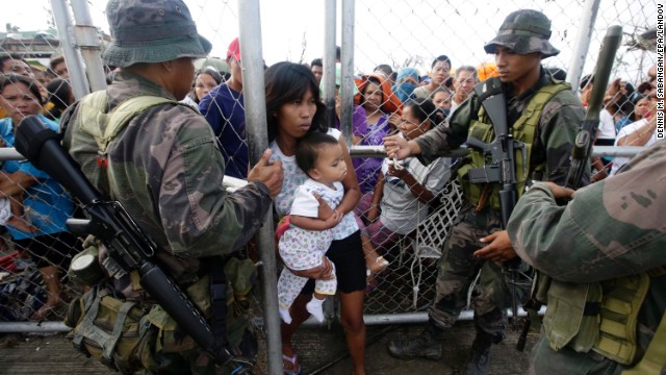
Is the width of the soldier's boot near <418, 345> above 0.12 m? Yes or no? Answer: No.
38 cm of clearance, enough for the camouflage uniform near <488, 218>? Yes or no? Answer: No.
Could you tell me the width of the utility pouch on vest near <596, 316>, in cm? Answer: I'd put it at 17.0 cm.
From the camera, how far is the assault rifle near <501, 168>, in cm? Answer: That's 142.2 cm.
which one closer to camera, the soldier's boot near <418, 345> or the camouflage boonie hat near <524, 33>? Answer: The camouflage boonie hat, it seems.
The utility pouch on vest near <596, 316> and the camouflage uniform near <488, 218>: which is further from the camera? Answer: Farther: the camouflage uniform
